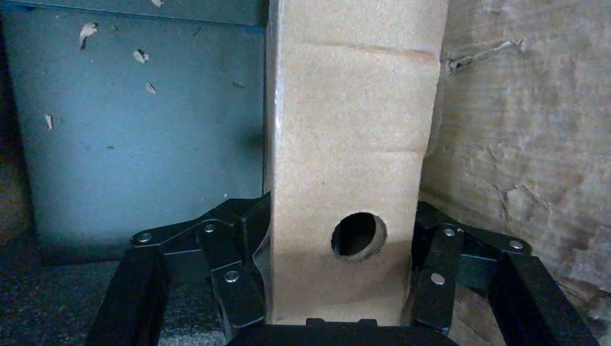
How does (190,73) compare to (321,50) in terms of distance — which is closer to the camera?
(321,50)

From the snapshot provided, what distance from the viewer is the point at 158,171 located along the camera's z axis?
242 mm

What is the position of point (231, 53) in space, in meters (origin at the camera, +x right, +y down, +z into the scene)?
(-0.056, -0.090, 0.230)

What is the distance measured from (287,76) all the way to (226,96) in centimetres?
15.5

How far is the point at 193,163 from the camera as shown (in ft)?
0.809

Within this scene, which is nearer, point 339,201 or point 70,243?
point 339,201

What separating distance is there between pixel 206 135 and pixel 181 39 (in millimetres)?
70

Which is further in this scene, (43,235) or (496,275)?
(43,235)

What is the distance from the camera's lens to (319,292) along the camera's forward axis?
0.116 m

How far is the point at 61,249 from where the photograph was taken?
0.784ft

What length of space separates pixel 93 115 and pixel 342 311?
0.706 ft

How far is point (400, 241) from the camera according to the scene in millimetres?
118

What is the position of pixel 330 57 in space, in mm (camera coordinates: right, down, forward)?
(7, -37, 98)

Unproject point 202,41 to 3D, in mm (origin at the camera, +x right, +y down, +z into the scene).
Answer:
(-74, -96, 222)

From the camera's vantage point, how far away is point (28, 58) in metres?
0.203

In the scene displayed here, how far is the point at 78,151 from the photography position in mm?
225

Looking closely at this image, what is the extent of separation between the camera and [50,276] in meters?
0.223

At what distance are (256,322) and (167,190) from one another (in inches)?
7.88

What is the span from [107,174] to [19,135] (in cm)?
5.9

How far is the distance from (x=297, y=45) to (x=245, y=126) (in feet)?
0.525

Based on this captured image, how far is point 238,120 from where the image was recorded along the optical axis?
9.69 inches
